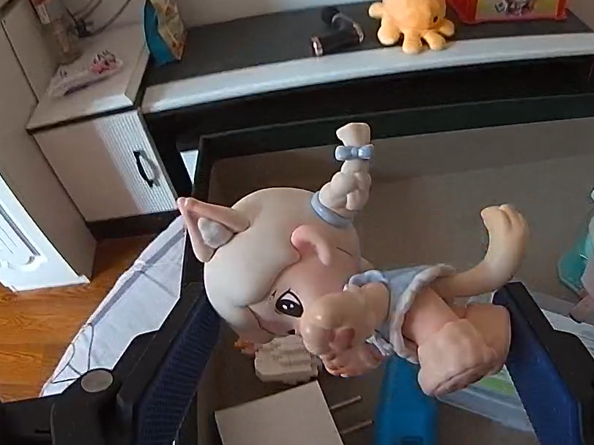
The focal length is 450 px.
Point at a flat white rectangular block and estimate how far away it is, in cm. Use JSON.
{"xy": [280, 443], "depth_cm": 16.2}
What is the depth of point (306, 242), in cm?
9.5
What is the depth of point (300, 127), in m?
0.257
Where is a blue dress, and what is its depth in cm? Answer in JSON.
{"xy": [404, 297], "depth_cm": 8.9}
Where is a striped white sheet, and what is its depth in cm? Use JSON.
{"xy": [98, 334], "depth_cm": 22.0}
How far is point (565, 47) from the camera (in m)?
1.039
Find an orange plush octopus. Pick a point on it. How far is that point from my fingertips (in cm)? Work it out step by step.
Where the fingertips would meet: pixel (350, 286), depth ≈ 13.1 cm
Orange plush octopus: pixel (415, 17), depth ≈ 98.3 cm
Forward = object depth - fingertip depth = 98.3 - 13.1 = 85.2 cm
Right of the fingertips ≈ 14.7 cm
Down from the fingertips ≈ -38.2 cm
Total distance = √(forward² + right² + down²) = √(85.2² + 14.7² + (-38.2)²) = 94.5 cm
